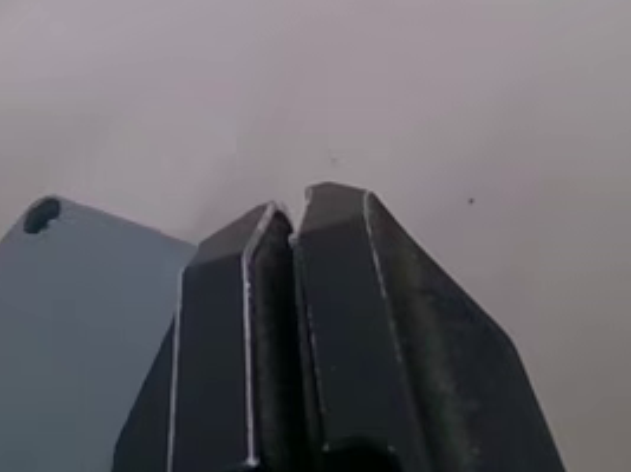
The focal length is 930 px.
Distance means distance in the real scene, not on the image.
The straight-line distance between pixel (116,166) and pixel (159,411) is 153 mm.
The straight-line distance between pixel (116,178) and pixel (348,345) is 155 mm.
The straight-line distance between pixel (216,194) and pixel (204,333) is 126 mm.
